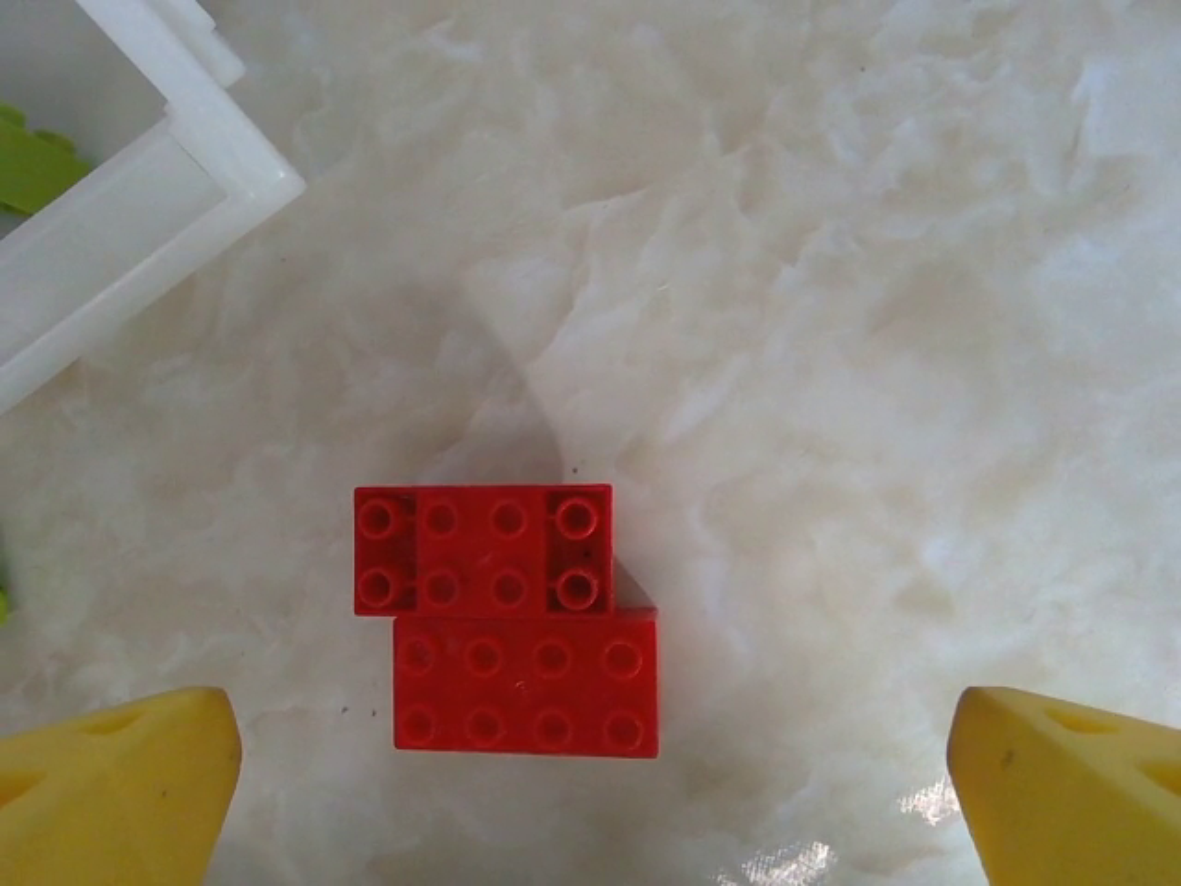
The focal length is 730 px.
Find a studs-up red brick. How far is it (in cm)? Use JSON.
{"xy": [519, 659], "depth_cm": 16.9}
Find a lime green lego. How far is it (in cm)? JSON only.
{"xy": [39, 165], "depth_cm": 19.1}
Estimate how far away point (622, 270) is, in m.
0.191
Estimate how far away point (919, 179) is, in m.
0.182
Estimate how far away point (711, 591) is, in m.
0.185
